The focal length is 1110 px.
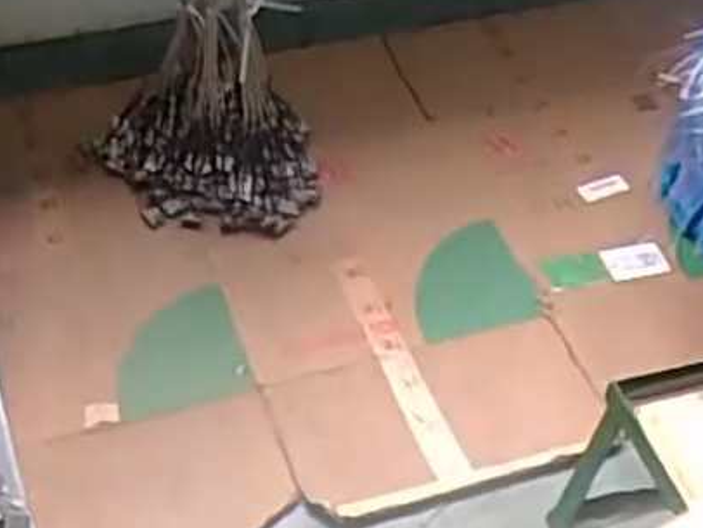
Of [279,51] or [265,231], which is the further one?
[279,51]

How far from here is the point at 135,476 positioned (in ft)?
4.726

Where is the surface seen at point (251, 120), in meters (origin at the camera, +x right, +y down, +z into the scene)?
(-0.159, -0.229, 1.760)

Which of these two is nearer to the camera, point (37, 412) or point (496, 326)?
point (37, 412)

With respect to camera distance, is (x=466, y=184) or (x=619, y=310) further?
(x=466, y=184)

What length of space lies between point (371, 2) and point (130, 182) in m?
0.562

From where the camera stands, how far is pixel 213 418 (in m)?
1.529

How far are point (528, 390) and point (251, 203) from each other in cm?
53.4

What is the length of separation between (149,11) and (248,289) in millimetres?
593

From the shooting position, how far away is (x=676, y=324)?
1716 mm

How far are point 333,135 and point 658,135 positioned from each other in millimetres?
563

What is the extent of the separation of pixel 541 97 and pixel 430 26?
0.860ft

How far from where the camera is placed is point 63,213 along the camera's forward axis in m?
1.744

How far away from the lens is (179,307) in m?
1.615

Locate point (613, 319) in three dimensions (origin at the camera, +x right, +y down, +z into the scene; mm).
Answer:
(395, 83, 1709)

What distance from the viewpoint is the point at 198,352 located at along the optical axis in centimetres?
158.3

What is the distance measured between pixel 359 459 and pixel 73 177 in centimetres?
69.2

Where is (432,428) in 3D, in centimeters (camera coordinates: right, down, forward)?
(10.9, 22.3, 153.0)

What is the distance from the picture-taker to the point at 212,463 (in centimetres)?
148.5

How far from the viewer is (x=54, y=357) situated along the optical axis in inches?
60.35

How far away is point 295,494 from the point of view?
1.469m

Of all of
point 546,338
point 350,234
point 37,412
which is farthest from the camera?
point 350,234

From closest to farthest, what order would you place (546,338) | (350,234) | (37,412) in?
(37,412) < (546,338) < (350,234)
